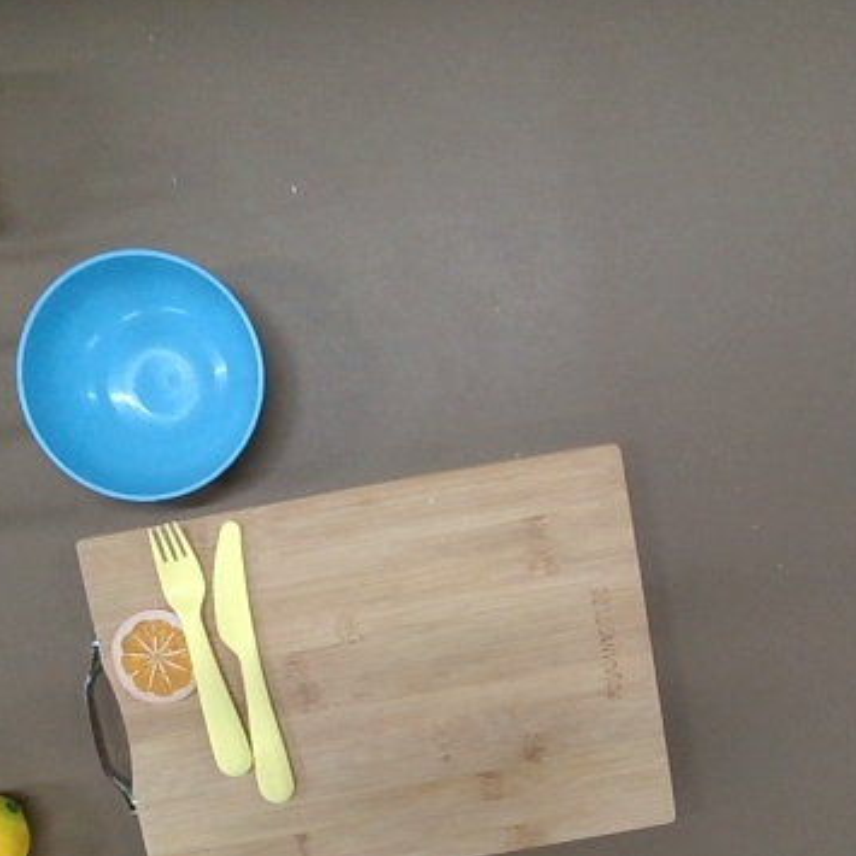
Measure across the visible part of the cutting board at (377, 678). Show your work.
Real size: about 32.2 cm
Edges: (123, 722), (646, 633)
Size in the image = sqrt((646 - 123)^2 + (722 - 633)^2) = 531 px
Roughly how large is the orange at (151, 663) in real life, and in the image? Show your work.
Real size: about 5.6 cm
Edges: (140, 613), (160, 703)
Size in the image = sqrt((160 - 140)^2 + (703 - 613)^2) = 92 px
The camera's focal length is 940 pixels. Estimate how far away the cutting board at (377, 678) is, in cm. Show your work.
Distance = focal length * real size / size in the image = 940 * 32.2 / 531 = 57.0 cm
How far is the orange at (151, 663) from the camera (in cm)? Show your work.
Distance = focal length * real size / size in the image = 940 * 5.6 / 92 = 57.2 cm
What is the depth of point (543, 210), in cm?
54.7
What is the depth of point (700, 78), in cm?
53.7
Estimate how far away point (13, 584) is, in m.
0.573
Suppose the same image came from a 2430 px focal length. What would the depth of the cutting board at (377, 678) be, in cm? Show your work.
Distance = focal length * real size / size in the image = 2430 * 32.2 / 531 = 147.4 cm
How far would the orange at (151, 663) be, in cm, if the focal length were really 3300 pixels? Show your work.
Distance = focal length * real size / size in the image = 3300 * 5.6 / 92 = 200.9 cm
